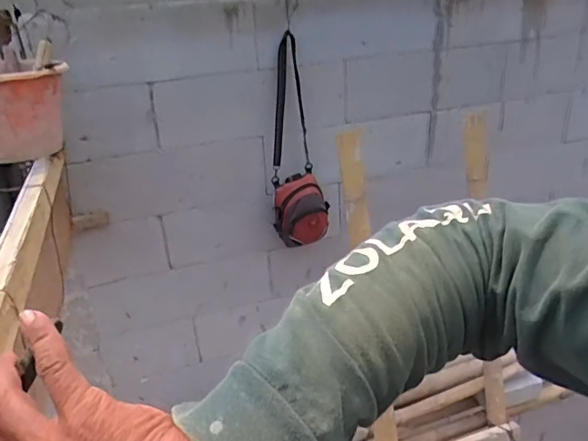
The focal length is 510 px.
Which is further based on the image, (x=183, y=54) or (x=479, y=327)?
(x=183, y=54)

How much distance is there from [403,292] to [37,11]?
138.2cm

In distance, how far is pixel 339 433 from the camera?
0.249 metres

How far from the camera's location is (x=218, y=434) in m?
0.234

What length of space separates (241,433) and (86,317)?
162.7 cm

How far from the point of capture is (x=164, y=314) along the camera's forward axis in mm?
1809

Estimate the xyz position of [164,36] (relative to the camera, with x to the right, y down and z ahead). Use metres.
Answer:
(-0.372, -0.528, 1.470)

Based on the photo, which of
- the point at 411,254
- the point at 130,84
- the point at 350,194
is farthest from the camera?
the point at 350,194

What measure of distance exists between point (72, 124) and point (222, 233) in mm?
588

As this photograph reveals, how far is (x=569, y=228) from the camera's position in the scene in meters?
0.285

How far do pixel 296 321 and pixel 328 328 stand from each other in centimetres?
1.9

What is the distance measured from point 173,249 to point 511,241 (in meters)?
1.542

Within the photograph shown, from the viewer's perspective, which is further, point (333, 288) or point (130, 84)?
point (130, 84)

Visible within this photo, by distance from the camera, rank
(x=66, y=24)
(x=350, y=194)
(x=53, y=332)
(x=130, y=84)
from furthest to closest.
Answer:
(x=350, y=194), (x=130, y=84), (x=66, y=24), (x=53, y=332)

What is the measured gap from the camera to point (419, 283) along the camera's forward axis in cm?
28.5

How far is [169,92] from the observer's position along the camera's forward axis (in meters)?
1.533

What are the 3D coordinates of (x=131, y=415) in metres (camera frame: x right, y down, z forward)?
(-0.080, 0.095, 0.250)

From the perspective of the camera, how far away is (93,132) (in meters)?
1.463

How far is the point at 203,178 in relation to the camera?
64.22 inches

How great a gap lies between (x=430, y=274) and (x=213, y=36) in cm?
136.7

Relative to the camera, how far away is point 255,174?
1.652m

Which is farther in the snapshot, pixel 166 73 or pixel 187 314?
pixel 187 314

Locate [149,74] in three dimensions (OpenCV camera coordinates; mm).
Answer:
(-426, -429, 1505)
